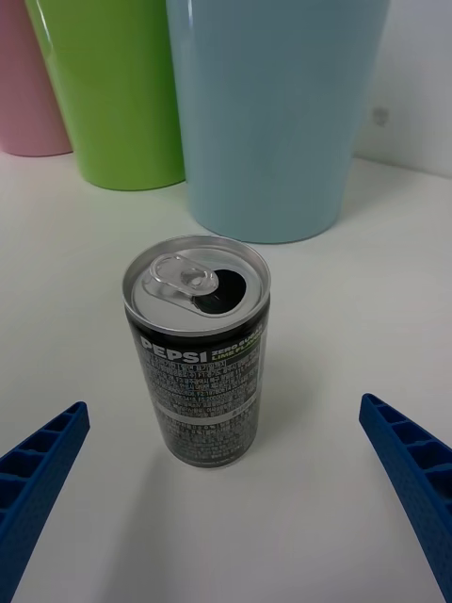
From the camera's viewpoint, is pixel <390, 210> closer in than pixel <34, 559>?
No.
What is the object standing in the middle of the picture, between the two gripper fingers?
An opened Pepsi can
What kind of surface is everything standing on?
A plain white surface
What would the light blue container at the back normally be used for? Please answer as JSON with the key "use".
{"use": "holding things put inside it, such as rubbish"}
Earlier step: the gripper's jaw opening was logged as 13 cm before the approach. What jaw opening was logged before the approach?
The logged jaw opening was 13 cm.
